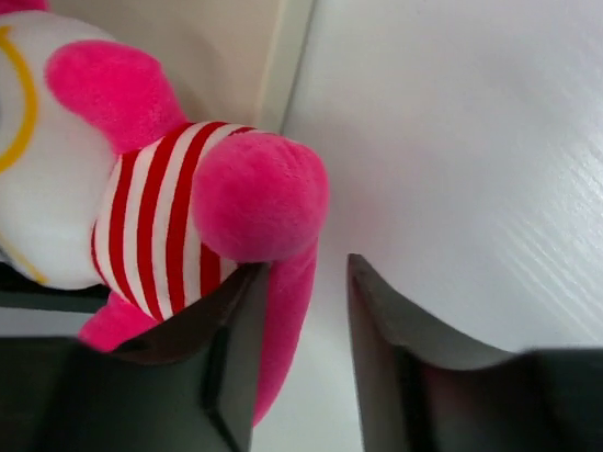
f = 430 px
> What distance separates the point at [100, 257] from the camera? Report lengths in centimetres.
Roughly 16 cm.
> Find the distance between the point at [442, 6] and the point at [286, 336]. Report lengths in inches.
They're about 5 in apart.
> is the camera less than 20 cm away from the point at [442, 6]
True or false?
true
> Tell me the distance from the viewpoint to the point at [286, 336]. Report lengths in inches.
Around 6 in.
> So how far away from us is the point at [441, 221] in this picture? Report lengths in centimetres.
Looks like 18 cm.
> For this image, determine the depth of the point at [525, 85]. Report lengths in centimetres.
About 16 cm from the camera.
